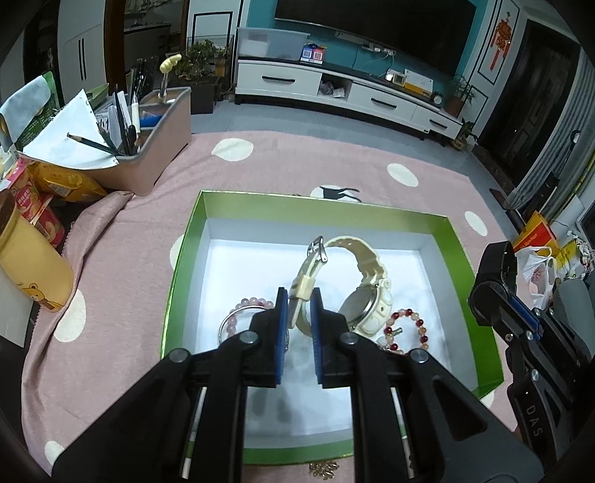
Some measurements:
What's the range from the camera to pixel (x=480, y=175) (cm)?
Somewhere near 171.7 cm.

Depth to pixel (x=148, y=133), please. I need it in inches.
9.5 in or so.

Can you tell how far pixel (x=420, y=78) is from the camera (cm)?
It's about 150.2 cm away.

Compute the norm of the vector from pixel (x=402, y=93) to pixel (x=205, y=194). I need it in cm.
Estimated: 187.4 cm.

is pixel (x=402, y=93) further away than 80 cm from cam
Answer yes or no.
Yes

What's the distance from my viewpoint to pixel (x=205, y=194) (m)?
I'd say 0.189 m.

